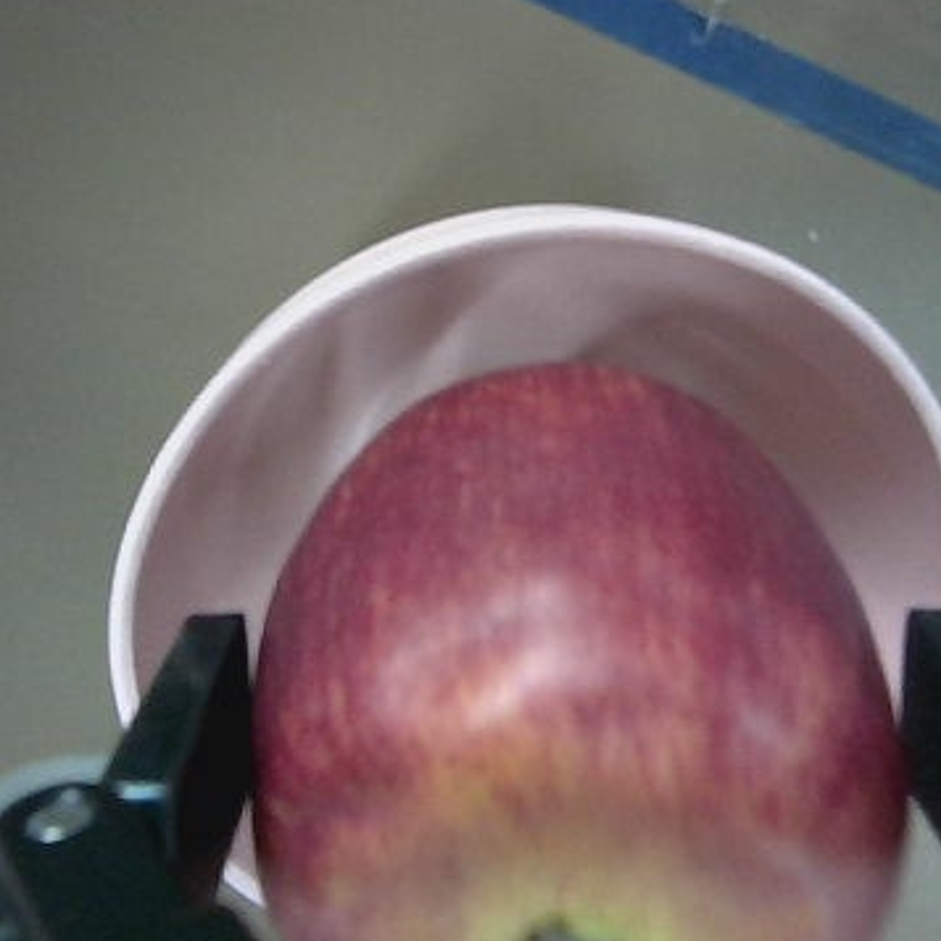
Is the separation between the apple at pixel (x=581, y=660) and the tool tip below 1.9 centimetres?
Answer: no
